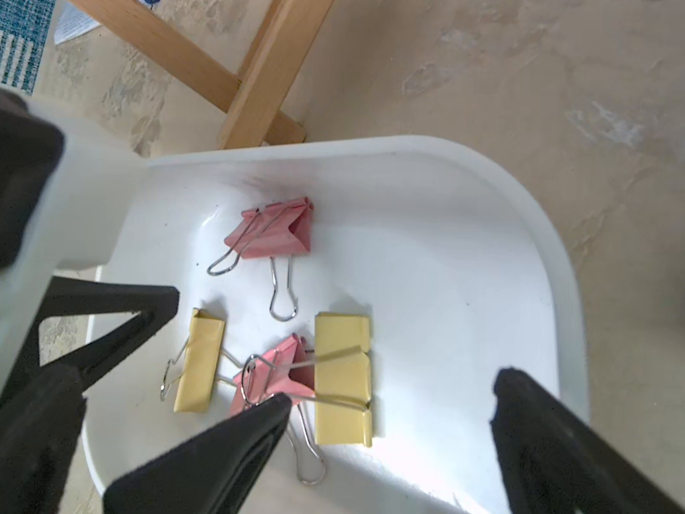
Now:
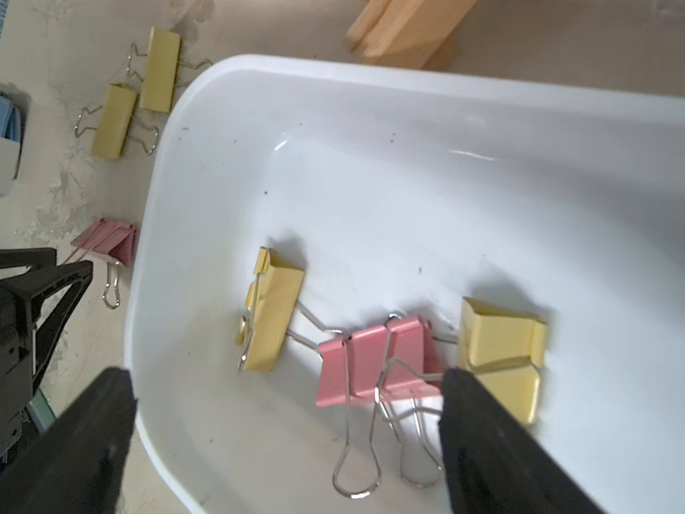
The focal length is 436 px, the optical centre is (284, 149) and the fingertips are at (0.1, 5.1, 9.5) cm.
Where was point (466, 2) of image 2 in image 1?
[276, 102]
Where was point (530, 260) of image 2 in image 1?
[361, 277]
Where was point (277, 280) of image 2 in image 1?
[200, 328]
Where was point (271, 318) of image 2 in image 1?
[199, 363]
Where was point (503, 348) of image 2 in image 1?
[338, 342]
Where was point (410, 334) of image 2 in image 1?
[289, 350]
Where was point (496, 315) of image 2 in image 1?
[331, 317]
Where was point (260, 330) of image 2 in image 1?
[189, 373]
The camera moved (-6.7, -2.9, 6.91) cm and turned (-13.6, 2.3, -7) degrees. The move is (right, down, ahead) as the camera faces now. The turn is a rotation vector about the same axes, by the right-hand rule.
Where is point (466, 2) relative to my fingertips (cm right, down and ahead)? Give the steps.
Match in image 1: (276, 102)
Lens distortion: small
Without the rotation = (276, 102) rotated by (13.6, -2.3, 7) degrees = (270, -9)
Parallax in x = 270 - 466 = -196 px
Pixels from centre = 270 - 284 = -14 px
Depth = (focal length * move right - pixels from centre * move ahead) / parallax = (436 * (-6.7) - (-14) * 6.91) / (-196) = (-2921.2 - (-96.74)) / (-196) = -2824.46 / (-196) = 14.4 cm
Right of the camera ~ 6.0 cm
Down from the camera ~ -4.5 cm
Offset = (right, down, depth) - fingertips = (6.0, -4.5, 14.4) - (0.1, 5.1, 9.5) = (5.9, -9.6, 4.9) cm
Would closing now pinch that exact spot? no
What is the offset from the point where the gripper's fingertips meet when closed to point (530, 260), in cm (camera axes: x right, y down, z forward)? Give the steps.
Match in image 1: (361, 277)
Lens distortion: small
Without the rotation = (361, 277) rotated by (13.6, -2.3, 7) degrees = (331, 177)
Parallax in x = 331 - 530 = -199 px
Pixels from centre = 331 - 284 = 47 px
Depth = (focal length * move right - pixels from centre * move ahead) / parallax = (436 * (-6.7) - 47 * 6.91) / (-199) = (-2921.2 - 324.77) / (-199) = -3245.97 / (-199) = 16.3 cm
Right of the camera ~ 9.2 cm
Down from the camera ~ 3.9 cm
Offset = (right, down, depth) - fingertips = (9.2, 3.9, 16.3) - (0.1, 5.1, 9.5) = (9.1, -1.2, 6.8) cm
Would closing now pinch that exact spot? no
